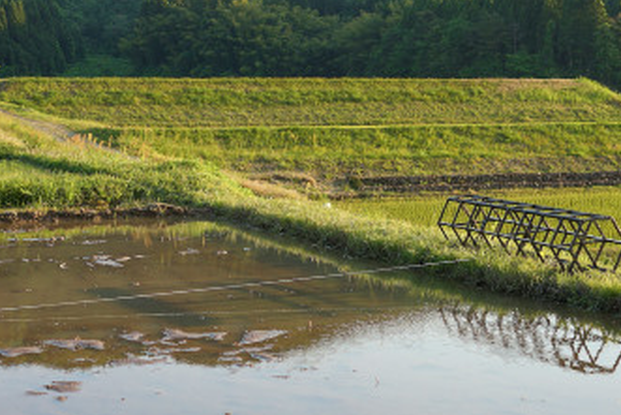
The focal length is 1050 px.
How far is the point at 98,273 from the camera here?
42.2 feet

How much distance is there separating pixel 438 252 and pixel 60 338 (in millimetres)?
4952

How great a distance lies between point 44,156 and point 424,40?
49.2 metres

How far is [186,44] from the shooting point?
246 ft

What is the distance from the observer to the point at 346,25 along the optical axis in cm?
7598

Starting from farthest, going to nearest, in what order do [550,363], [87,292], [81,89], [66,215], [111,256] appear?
[81,89], [66,215], [111,256], [87,292], [550,363]

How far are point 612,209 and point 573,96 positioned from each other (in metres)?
23.1

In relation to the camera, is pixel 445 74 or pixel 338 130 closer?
pixel 338 130

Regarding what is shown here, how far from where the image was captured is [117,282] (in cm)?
1226

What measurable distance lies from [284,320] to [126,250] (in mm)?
4831

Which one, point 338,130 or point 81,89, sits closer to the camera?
point 338,130

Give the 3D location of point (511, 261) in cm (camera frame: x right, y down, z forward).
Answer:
(221, 60, 1162)

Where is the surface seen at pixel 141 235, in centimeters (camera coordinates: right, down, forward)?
(-252, 41, 1587)

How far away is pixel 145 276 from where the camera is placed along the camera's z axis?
41.4 ft

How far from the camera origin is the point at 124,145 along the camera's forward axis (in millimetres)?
29562

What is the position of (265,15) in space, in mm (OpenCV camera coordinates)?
(-3209, -13635, 74535)

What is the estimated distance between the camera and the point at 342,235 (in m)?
14.4

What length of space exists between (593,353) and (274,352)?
270cm

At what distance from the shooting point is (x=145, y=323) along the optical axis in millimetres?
10178

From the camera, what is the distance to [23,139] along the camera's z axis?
91.6ft

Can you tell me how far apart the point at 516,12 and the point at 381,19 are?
12.0m

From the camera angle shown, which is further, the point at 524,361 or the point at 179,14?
the point at 179,14

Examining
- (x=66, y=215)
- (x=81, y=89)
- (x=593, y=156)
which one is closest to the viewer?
(x=66, y=215)
